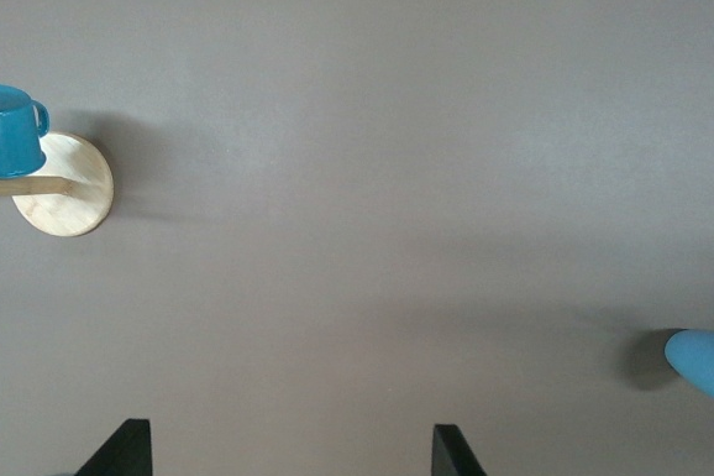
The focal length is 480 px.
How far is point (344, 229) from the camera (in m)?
0.611
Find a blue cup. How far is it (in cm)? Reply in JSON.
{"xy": [1, 123], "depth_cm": 45.0}
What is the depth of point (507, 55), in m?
0.566
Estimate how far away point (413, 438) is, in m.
0.659
